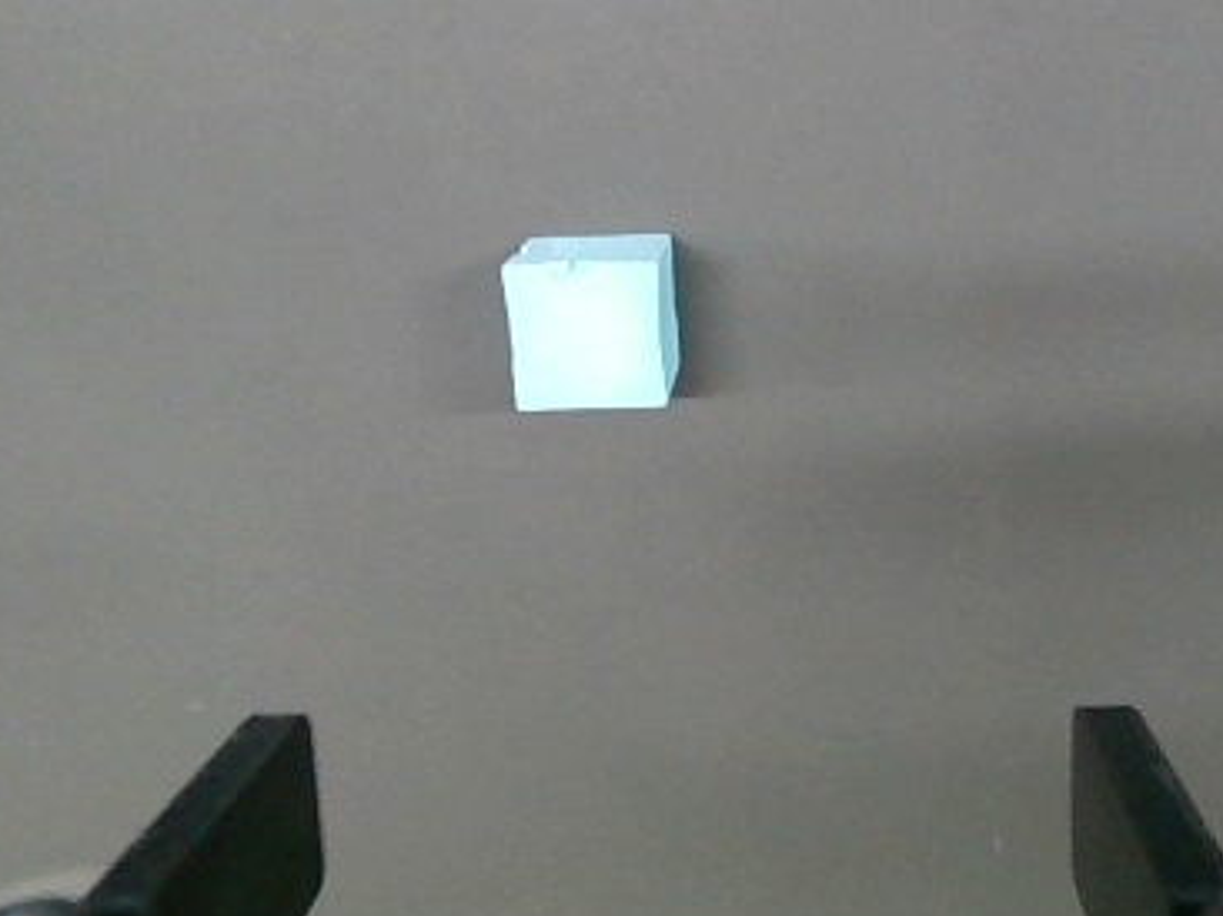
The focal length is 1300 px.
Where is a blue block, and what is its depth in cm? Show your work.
Pixel: (589, 299)
Edges: (508, 326), (675, 319)
Size in pixels = √((675 − 508)² + (326 − 319)²) = 167 px
Physical size ≈ 6.5 cm
Distance from the camera = focal length × physical size / size in pixels = 1300 × 6.5 / 167 = 50.6 cm
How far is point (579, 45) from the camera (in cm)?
53.9
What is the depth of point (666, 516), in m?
0.590
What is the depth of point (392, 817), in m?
0.631
